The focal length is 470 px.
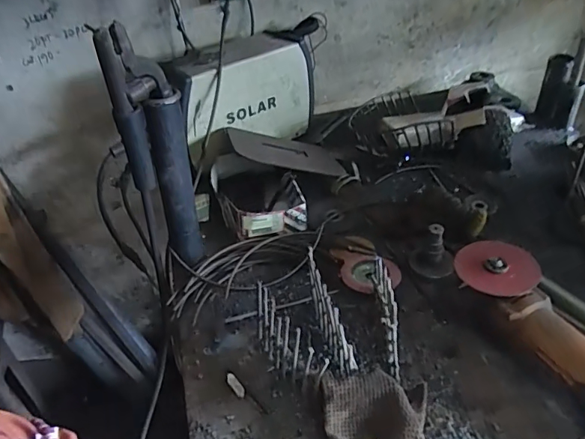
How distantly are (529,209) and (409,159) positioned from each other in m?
0.23

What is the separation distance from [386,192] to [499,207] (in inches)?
7.98

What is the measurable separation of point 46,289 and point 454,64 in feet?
3.94

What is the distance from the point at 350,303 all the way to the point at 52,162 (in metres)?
0.84

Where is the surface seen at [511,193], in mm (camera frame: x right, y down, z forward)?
(396, -47, 868)

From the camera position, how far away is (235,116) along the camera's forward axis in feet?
3.08

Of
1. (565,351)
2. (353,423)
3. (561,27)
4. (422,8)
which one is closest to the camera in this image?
(353,423)

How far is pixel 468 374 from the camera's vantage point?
589mm

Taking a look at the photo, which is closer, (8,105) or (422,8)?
(8,105)

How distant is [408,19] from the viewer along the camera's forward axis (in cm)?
121.3

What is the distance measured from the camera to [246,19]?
3.585 ft

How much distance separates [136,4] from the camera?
0.96 m

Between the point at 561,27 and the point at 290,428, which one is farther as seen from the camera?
the point at 561,27

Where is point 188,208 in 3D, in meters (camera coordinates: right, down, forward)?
(-0.157, -0.017, 0.692)

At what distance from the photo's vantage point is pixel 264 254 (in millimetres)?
766

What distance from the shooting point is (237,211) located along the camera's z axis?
0.78 metres

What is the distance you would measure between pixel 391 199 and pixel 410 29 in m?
0.57

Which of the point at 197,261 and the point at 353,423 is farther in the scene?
the point at 197,261

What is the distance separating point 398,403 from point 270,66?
68.9cm

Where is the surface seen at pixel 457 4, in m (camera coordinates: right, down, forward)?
(0.432, -0.566, 1.251)

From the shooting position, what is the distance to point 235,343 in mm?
636

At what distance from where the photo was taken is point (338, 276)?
715 millimetres

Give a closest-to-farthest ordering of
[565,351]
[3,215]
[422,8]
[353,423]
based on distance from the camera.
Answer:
[353,423], [565,351], [3,215], [422,8]
